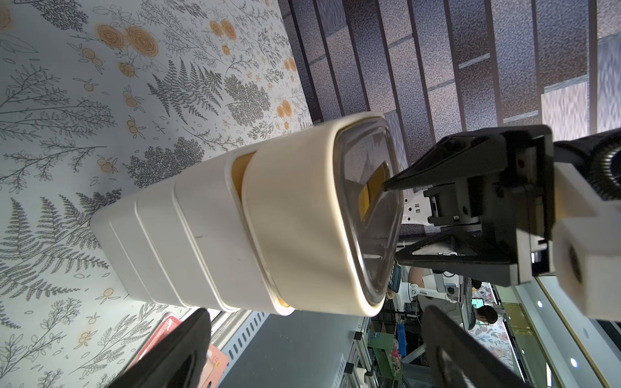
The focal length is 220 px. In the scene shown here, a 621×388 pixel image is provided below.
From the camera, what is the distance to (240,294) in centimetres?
16.7

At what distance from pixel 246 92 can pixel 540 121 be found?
0.76 metres

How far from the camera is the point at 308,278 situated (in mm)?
126

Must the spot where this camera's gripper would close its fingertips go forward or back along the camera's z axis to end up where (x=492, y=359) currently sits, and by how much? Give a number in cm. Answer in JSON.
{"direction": "back", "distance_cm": 3.0}

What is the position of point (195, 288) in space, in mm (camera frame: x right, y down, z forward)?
(-103, 78, 189)

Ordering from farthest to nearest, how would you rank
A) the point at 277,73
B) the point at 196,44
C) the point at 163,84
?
the point at 277,73 → the point at 196,44 → the point at 163,84

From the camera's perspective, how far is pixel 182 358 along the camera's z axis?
0.08m

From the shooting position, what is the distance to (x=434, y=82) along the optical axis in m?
0.65

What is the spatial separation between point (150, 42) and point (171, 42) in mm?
38

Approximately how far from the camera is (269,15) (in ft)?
2.10

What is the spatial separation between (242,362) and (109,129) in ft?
1.31

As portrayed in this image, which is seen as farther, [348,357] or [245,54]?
[348,357]

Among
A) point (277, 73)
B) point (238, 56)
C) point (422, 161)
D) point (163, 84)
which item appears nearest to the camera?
point (422, 161)

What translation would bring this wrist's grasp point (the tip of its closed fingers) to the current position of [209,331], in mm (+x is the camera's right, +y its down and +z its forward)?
(-46, 6, 0)

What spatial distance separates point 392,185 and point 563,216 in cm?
10.6

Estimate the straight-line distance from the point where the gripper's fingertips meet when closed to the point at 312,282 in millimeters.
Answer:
30

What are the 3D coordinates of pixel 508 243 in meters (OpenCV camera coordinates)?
(0.147, 0.036, 0.164)

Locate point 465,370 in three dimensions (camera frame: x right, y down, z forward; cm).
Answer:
(4.8, 5.3, 6.9)

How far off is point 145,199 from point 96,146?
15.9 cm

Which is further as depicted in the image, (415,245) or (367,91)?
(367,91)

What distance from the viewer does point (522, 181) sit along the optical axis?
0.15 m

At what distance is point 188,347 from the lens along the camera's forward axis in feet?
0.26

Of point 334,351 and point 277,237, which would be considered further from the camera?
point 334,351

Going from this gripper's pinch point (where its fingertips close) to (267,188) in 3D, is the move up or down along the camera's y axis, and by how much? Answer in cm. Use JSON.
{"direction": "up", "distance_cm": 5.3}

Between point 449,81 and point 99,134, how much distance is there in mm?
788

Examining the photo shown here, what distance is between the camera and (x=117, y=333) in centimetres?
25.6

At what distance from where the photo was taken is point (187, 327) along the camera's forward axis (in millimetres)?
80
